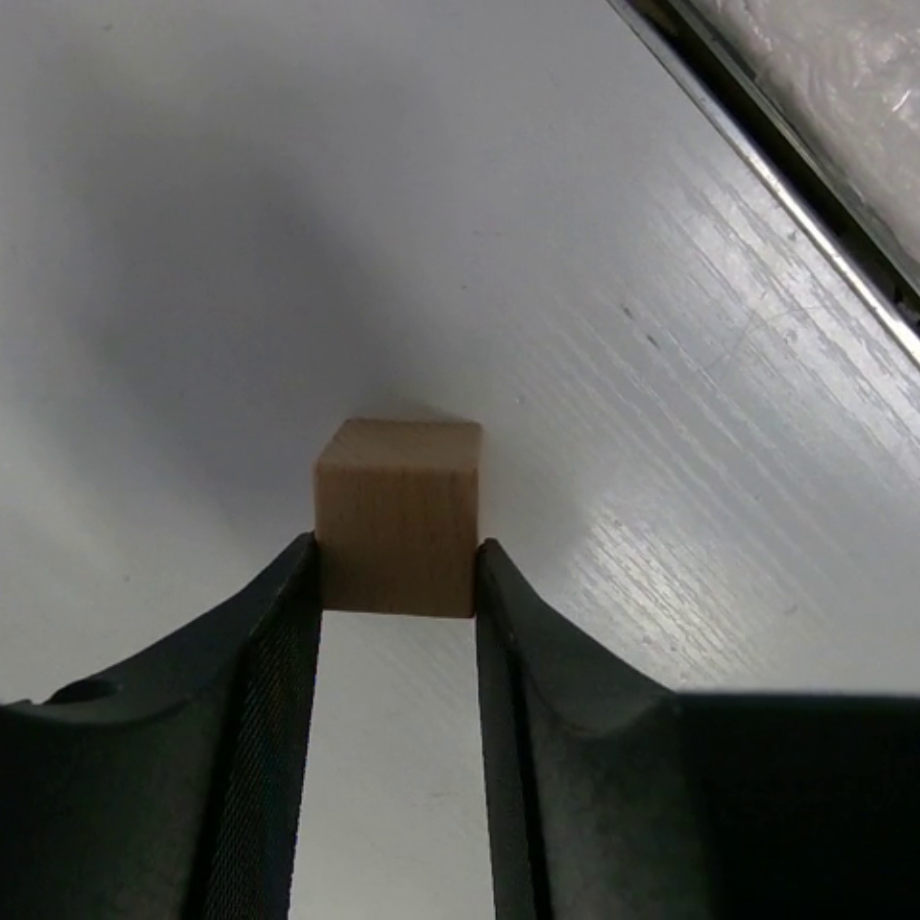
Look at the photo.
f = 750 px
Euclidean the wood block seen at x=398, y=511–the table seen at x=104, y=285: 8 cm
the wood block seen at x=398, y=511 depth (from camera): 14 cm
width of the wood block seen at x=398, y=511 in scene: 3 cm
